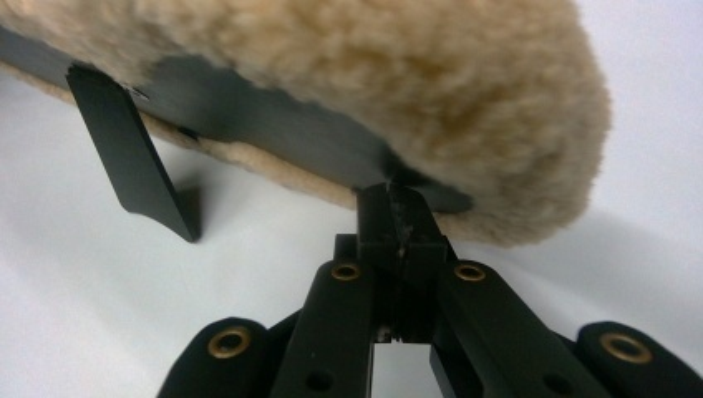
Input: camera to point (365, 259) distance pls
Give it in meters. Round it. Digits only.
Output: 0.08
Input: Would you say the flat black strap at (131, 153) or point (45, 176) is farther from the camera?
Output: point (45, 176)
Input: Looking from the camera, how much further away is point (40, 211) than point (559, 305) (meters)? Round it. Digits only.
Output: 0.06
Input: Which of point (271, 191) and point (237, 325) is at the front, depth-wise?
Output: point (237, 325)
